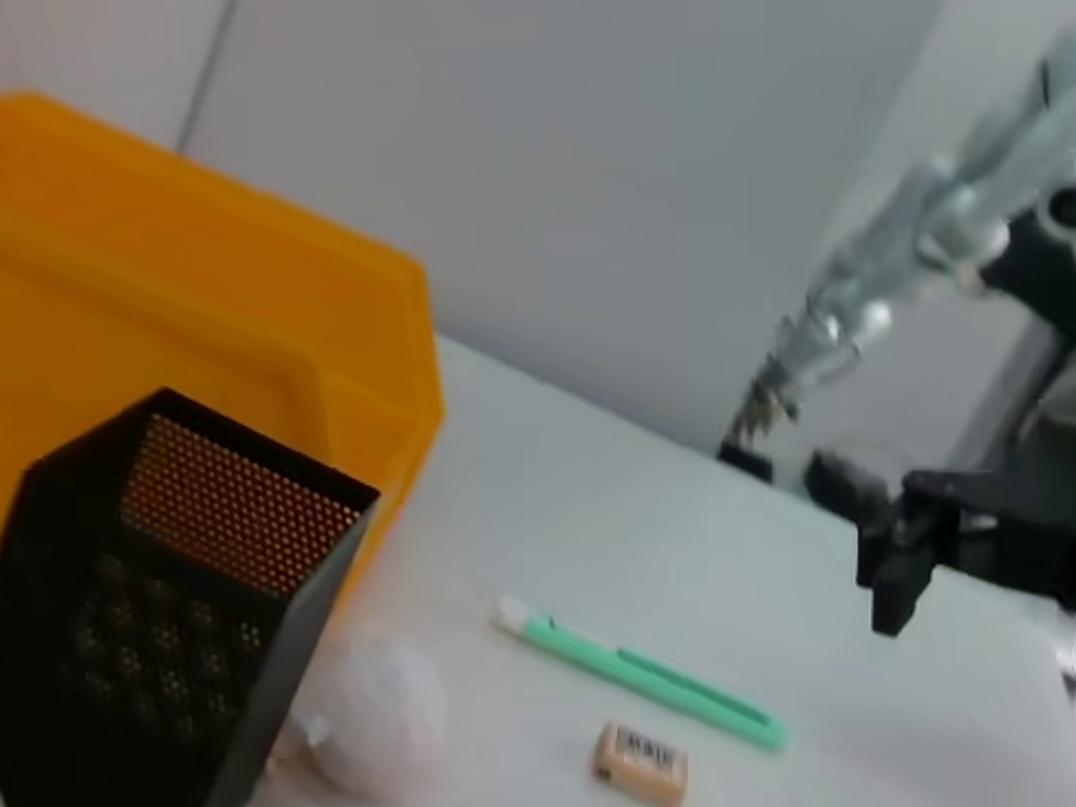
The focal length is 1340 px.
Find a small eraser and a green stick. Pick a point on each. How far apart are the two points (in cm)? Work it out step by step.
Small eraser: pixel (640, 761), depth ≈ 48.3 cm
Green stick: pixel (644, 682), depth ≈ 54.6 cm
Difference across the image ≈ 1.2 cm
Depth difference = 54.6 - 48.3 = 6.3 cm
Straight-line distance = √(difference across the image² + depth difference²) = √(1.2² + 6.3²) = 6.4 cm
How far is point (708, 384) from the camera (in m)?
0.854
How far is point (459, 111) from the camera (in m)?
0.836
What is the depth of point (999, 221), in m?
1.842
